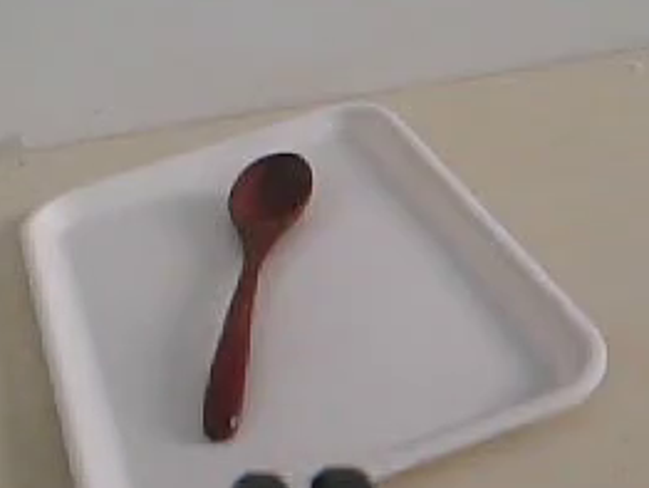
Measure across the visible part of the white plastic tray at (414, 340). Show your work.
True size ~ 19.7 cm
Opposite edges: (58, 397), (504, 232)
Size in the image = sqrt((504 - 58)**2 + (397 - 232)**2) = 476 px
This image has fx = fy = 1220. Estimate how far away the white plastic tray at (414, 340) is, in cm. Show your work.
Distance = focal length * true size / size in the image = 1220 * 19.7 / 476 = 50.5 cm
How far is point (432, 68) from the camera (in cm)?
65.7
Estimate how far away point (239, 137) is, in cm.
64.3
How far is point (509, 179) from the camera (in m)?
0.57
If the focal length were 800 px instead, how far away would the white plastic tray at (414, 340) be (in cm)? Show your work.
Distance = focal length * true size / size in the image = 800 * 19.7 / 476 = 33.1 cm
